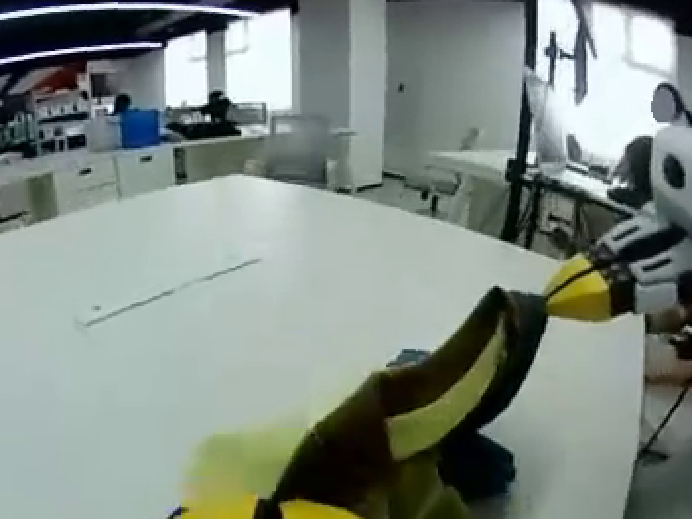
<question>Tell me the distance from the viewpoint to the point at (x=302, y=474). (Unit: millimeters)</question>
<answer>It's about 117 millimeters away.</answer>
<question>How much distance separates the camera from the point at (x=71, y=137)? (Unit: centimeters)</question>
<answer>Its depth is about 444.5 centimeters.</answer>
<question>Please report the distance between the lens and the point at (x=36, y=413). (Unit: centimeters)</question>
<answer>27.9 centimeters.</answer>
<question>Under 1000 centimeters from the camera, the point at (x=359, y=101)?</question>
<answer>yes</answer>
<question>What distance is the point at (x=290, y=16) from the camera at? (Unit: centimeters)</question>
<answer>About 501.6 centimeters from the camera.</answer>
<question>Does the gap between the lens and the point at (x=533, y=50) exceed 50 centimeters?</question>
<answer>yes</answer>
